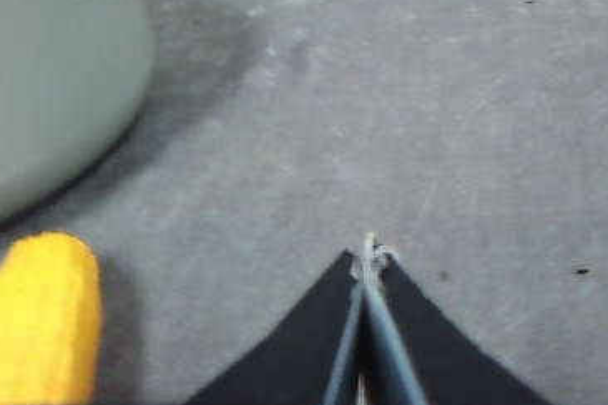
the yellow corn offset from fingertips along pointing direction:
7.9 centimeters.
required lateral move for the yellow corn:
Left.
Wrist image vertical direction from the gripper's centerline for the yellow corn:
Down.
